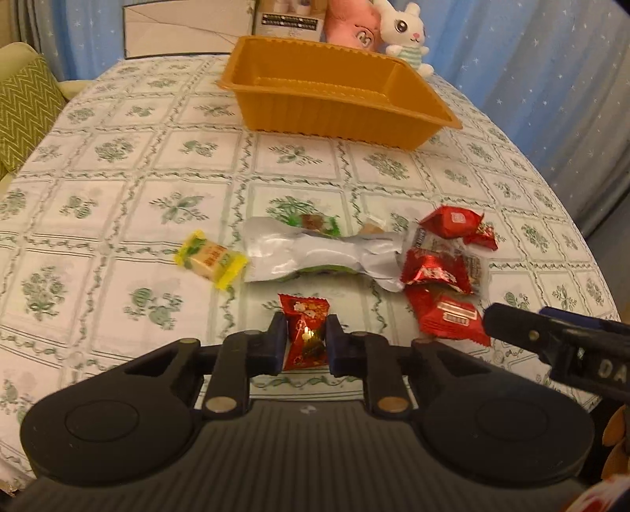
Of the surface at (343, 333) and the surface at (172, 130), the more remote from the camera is the surface at (172, 130).
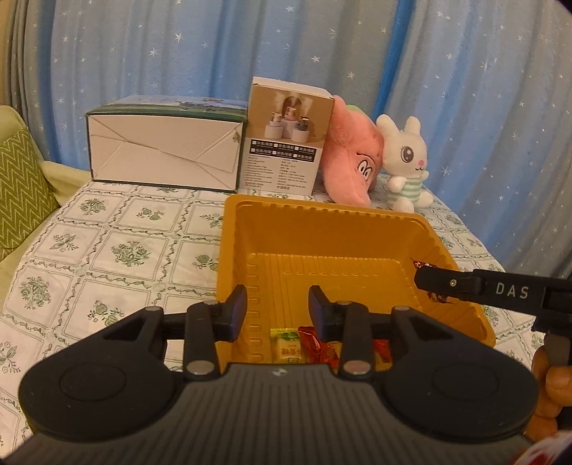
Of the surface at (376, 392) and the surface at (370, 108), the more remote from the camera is the surface at (370, 108).
